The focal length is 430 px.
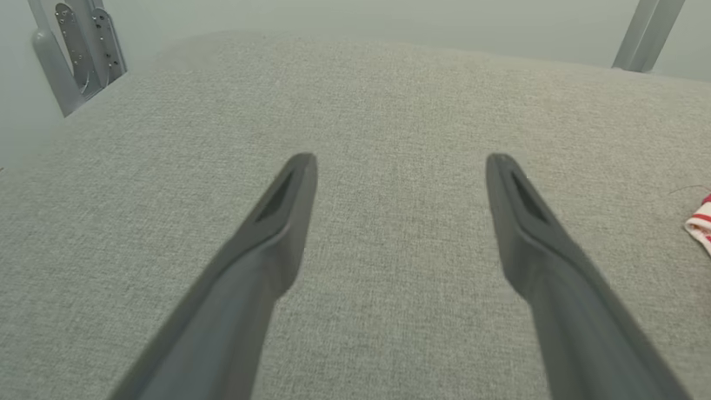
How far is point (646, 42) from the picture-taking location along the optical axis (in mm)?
688

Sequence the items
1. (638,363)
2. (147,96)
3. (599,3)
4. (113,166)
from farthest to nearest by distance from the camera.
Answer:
1. (599,3)
2. (147,96)
3. (113,166)
4. (638,363)

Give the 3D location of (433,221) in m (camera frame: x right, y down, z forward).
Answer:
(0.045, 0.012, 0.247)

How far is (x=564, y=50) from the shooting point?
0.720 m

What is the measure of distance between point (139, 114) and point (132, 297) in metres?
0.172

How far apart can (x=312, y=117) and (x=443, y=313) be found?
0.177 metres

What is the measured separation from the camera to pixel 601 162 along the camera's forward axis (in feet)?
0.941

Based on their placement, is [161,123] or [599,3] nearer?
[161,123]

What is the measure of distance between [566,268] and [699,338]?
19.1 centimetres

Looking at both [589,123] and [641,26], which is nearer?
[589,123]

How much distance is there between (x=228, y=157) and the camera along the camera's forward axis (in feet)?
0.942

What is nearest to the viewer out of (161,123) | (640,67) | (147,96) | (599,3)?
(161,123)

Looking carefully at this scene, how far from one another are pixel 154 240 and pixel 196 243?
2.3 cm

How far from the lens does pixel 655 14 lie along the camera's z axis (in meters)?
0.654

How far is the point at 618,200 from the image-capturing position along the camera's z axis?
0.259m

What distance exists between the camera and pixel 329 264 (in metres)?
0.228

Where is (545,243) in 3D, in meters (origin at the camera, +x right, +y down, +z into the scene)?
(0.034, 0.008, 0.076)

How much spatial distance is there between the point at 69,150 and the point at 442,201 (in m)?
0.259

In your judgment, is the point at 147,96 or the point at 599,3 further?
the point at 599,3

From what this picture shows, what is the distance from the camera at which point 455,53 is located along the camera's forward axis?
1.433 feet

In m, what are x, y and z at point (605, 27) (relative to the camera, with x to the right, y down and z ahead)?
(0.440, -0.301, 0.680)

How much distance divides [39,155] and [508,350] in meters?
0.324

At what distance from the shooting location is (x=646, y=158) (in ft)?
0.952
